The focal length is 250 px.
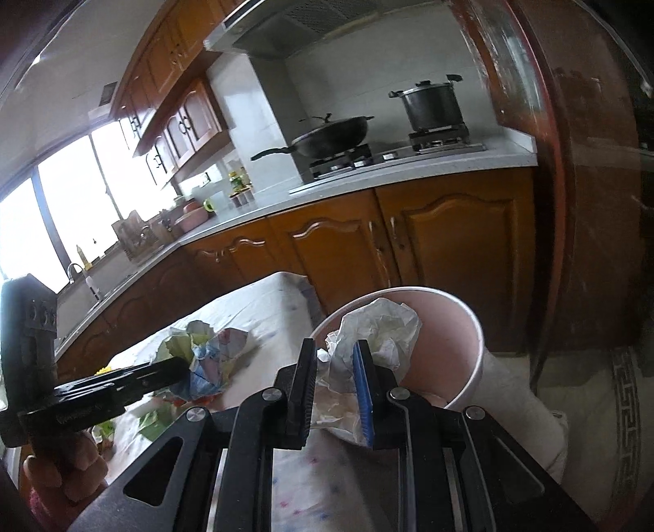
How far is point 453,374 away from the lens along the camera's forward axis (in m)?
0.317

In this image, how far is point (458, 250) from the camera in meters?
0.659

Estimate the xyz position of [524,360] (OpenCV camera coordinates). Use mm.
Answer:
(751, 309, 735)

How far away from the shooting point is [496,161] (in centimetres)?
44.6

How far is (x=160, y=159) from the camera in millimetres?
1458

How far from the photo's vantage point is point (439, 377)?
34.3cm

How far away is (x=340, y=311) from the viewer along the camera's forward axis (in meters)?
0.330

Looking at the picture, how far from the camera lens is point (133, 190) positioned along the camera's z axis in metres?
1.612

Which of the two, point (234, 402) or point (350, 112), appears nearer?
point (234, 402)

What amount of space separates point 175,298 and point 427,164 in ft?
5.071

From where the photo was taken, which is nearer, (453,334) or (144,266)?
(453,334)

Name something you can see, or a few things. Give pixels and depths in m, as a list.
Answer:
- pink bin (450, 340): 0.303 m
- crumpled white plastic bag (380, 327): 0.133 m
- pale stool (527, 413): 0.280 m

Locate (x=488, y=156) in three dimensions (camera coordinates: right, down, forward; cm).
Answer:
(37.2, -29.8, 46.1)

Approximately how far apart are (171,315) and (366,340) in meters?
1.620

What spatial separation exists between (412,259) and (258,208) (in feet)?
2.035

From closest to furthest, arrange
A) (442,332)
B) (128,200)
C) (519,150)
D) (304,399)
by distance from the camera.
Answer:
(304,399), (442,332), (519,150), (128,200)

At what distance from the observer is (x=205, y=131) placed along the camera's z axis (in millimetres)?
1119

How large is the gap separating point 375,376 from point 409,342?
4.9 centimetres
